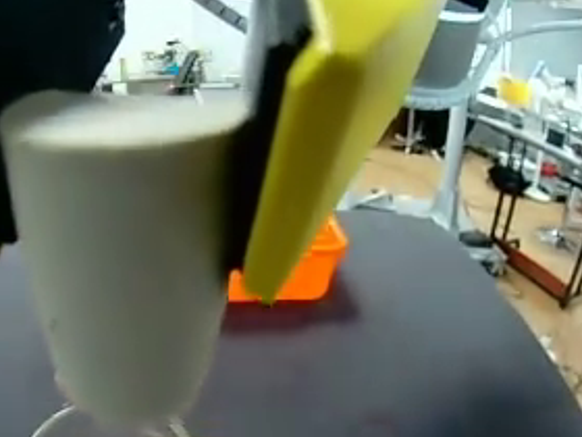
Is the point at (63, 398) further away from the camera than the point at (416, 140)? no
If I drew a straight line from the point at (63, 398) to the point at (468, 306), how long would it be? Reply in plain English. Estimated: 0.429 m.
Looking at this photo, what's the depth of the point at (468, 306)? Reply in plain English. I'd say 0.474 m.
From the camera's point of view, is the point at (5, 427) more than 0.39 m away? no
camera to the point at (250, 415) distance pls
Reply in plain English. About 0.303 m.
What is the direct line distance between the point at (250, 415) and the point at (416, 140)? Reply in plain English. About 4.730 m, straight-line.
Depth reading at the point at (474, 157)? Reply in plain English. Depth: 4.922 m.
